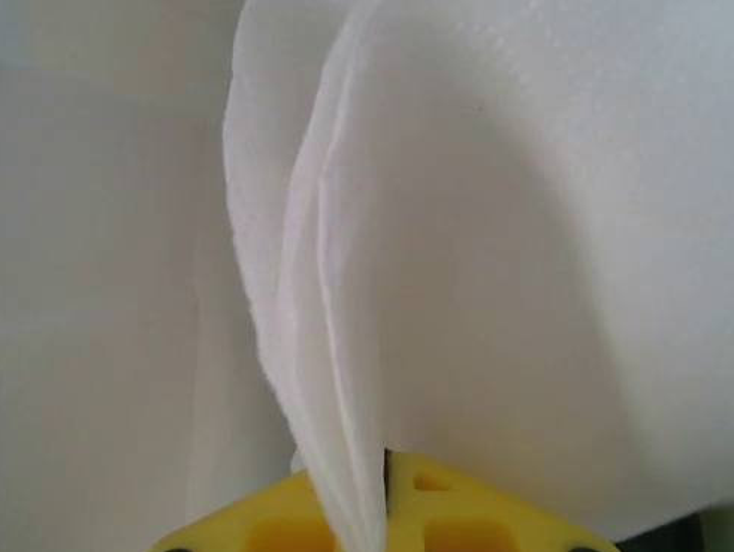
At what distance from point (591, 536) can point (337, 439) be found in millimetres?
32

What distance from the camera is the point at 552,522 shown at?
0.07 meters

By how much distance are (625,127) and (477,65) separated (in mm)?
33

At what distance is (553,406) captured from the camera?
12.6cm

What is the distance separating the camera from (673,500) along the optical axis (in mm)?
134

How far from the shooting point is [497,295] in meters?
0.12

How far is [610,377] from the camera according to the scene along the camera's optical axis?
0.412 feet

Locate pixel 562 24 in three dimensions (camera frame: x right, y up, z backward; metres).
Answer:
(0.038, 0.048, -0.111)

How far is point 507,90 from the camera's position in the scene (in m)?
0.12

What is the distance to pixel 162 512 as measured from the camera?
0.10 m

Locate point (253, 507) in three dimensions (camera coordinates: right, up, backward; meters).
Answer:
(-0.014, -0.029, -0.073)

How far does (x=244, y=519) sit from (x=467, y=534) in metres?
0.03

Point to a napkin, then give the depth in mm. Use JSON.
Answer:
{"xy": [525, 202], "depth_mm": 123}

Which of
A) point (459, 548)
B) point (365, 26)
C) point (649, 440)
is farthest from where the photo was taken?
point (649, 440)

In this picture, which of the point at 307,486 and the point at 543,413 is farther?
the point at 543,413

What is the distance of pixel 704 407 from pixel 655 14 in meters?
0.08

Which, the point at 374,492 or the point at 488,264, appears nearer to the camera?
the point at 374,492

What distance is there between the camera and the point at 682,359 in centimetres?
12.2
